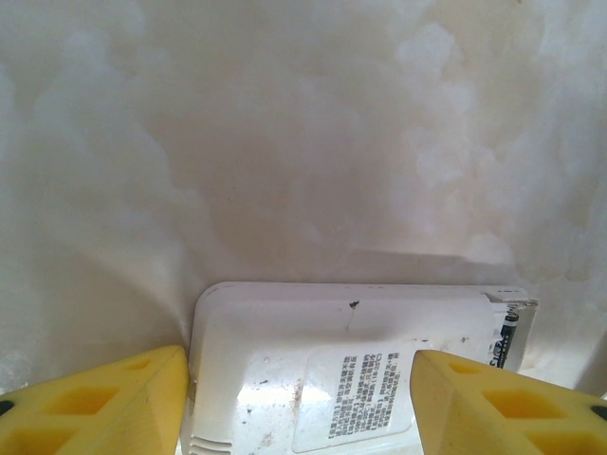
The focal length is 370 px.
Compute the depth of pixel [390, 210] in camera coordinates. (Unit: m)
0.117 m
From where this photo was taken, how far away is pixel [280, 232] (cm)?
10.3 cm
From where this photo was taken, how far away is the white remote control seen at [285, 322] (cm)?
8.9 cm
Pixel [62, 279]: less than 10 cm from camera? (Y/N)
Y
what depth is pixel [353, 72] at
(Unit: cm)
10.2 cm
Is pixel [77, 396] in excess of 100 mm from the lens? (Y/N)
N
